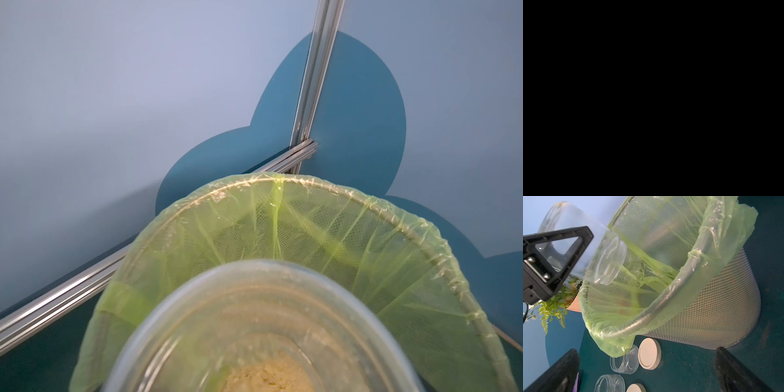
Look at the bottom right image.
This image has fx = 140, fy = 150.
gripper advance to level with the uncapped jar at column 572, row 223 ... 4.7 inches
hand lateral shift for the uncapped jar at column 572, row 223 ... Left: 3.5 inches
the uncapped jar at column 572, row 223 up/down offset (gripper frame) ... Up: 2.6 inches
